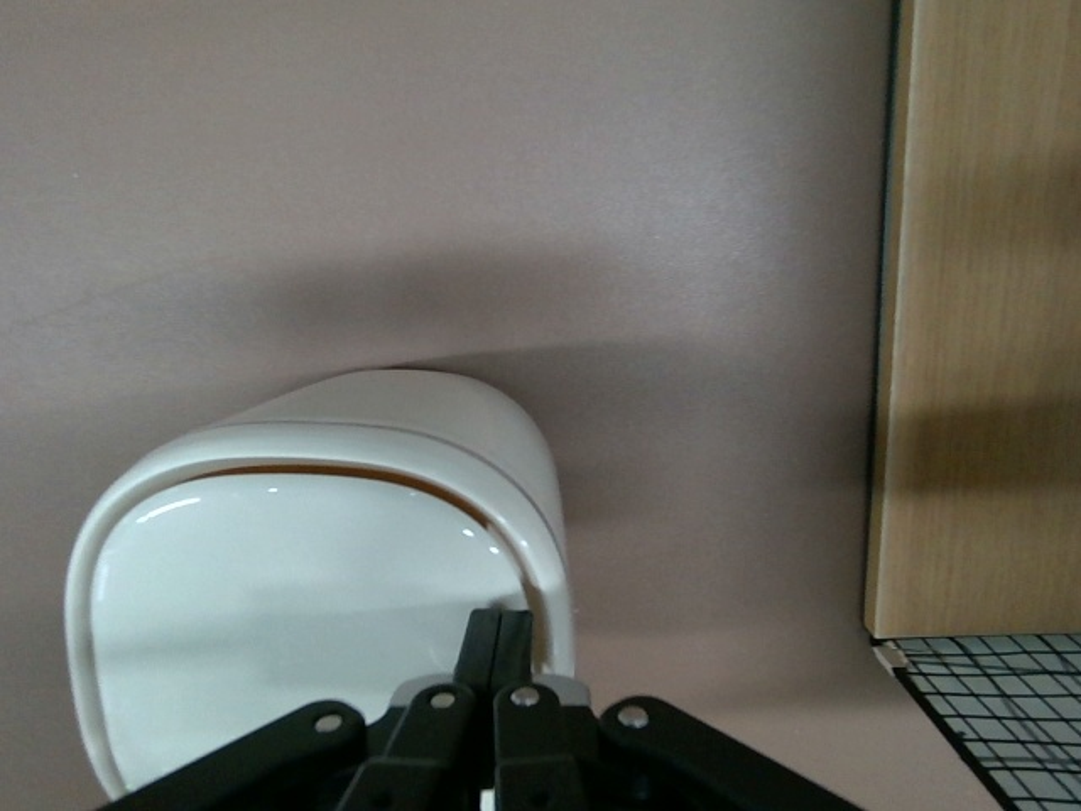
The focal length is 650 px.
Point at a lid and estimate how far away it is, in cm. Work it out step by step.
Pixel: (257, 595)
Edge pixels: (91, 655), (498, 537)
Size in the image = √((498 - 91)² + (655 - 537)²) = 424 px
Real size ≈ 10.9 cm
Depth = focal length · real size / size in the image = 650 · 10.9 / 424 = 16.7 cm
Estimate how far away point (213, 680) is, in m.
0.165
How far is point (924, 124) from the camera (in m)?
0.245
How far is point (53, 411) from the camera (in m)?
0.296
